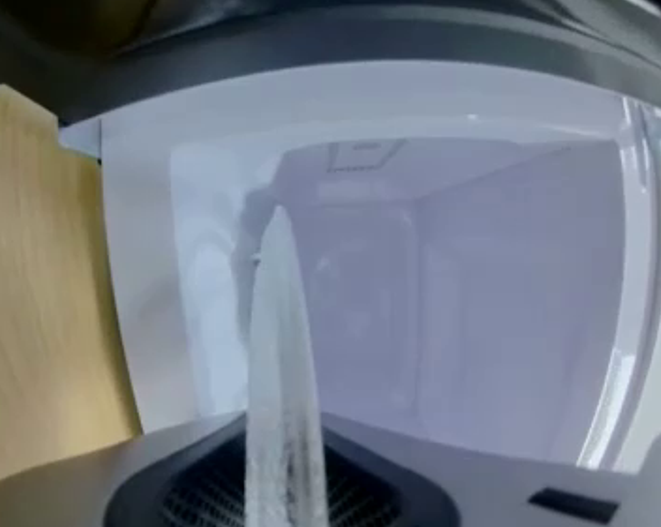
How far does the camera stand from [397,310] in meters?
0.359

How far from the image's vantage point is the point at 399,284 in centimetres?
34.8

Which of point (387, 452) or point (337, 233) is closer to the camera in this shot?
point (387, 452)

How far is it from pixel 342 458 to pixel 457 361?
255mm

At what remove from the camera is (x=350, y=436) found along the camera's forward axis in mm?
83

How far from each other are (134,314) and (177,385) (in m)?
0.033

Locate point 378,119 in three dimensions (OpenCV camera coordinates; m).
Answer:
(0.018, -0.050, 0.096)

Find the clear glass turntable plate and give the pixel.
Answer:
(280,398)

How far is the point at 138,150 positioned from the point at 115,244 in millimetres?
37

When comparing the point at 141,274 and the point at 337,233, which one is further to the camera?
the point at 337,233

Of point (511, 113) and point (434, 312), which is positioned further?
point (434, 312)

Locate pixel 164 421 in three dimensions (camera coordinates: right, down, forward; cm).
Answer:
(-6.6, 6.6, 9.3)

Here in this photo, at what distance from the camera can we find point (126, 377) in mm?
99

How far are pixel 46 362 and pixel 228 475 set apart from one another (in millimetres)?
72

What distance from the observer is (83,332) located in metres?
0.079

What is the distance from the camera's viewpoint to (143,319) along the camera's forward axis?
9.1 cm

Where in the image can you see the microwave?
[449,286]

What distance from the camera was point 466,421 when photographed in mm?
263

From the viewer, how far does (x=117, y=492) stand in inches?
1.69
